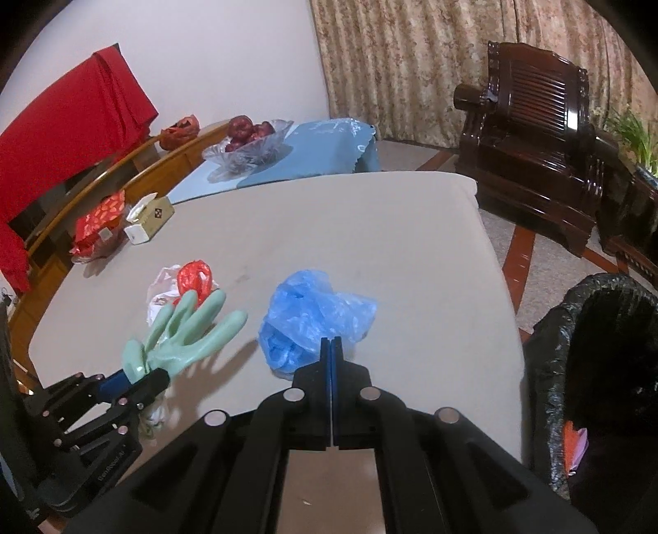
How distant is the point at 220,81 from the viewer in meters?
1.277

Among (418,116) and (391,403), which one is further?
(418,116)

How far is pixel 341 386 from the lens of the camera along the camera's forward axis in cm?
9.0

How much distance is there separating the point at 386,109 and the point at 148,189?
76.37 inches

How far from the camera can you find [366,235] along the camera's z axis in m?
0.330

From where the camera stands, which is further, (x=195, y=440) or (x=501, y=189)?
(x=501, y=189)

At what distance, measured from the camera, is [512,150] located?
821mm

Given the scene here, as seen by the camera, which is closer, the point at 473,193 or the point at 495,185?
the point at 473,193

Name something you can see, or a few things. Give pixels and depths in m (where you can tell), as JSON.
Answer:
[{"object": "crumpled blue plastic bag", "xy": [312, 321], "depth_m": 0.195}, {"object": "black-lined trash bin", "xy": [596, 370]}, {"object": "table", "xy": [369, 230], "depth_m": 0.336}]

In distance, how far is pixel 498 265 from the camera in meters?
0.258

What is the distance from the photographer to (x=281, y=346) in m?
0.197

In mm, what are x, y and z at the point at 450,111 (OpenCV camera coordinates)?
(953, -1316, 1486)

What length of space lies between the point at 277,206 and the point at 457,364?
0.377 meters

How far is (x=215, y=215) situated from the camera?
0.471 metres

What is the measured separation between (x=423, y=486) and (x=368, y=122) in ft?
8.233

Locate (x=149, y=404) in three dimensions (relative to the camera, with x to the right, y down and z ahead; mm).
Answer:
(-129, 90, 130)

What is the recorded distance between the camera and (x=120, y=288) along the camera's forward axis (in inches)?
15.05
